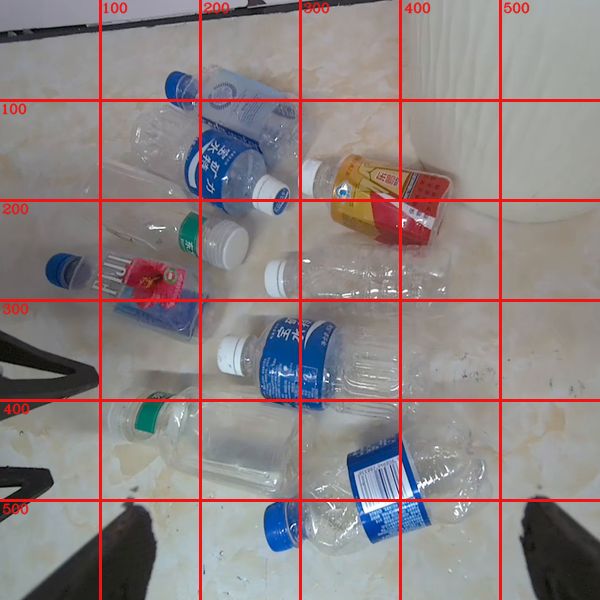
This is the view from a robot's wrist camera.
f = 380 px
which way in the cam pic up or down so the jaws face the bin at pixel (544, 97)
Up.

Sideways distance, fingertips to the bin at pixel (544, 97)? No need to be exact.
12 cm to the right.

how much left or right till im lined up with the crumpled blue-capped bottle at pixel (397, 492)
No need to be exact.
4 cm to the right.

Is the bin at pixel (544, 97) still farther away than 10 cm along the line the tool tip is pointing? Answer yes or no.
Yes.

